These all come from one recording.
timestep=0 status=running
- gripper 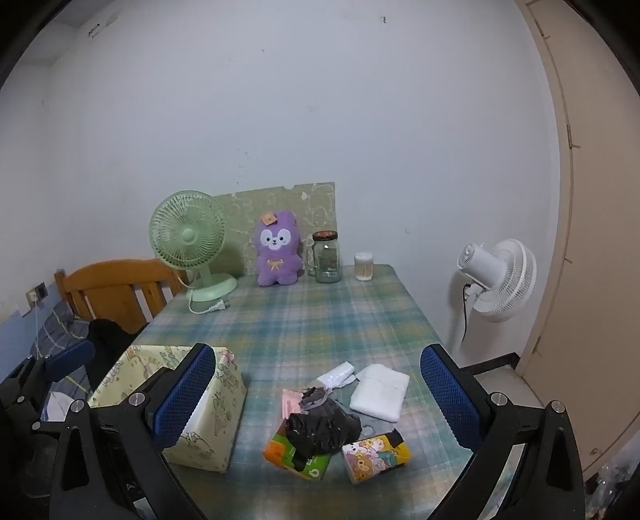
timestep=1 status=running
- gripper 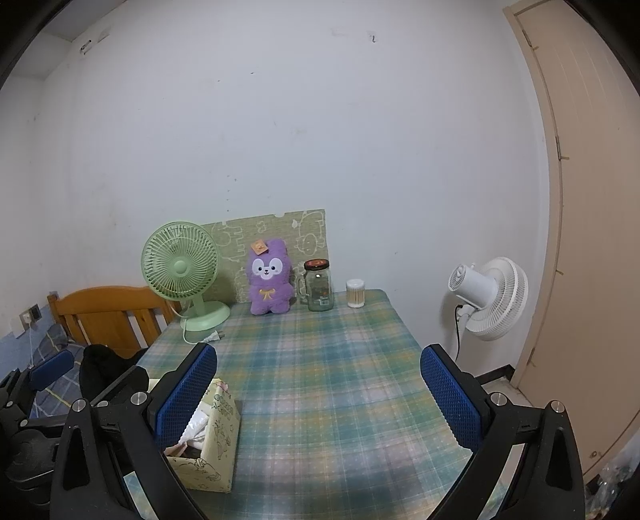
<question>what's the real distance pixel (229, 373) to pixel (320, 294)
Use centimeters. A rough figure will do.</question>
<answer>34 cm</answer>
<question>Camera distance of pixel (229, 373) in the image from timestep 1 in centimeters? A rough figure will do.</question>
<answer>48 cm</answer>
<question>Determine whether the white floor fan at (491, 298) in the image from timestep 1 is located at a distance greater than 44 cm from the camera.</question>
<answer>yes</answer>
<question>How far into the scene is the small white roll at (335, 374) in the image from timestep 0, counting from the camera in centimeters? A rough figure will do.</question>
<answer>37 cm</answer>
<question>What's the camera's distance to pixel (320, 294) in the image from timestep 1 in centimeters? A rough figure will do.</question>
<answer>71 cm</answer>
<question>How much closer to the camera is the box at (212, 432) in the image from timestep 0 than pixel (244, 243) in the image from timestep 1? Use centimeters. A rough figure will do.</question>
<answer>54 cm</answer>
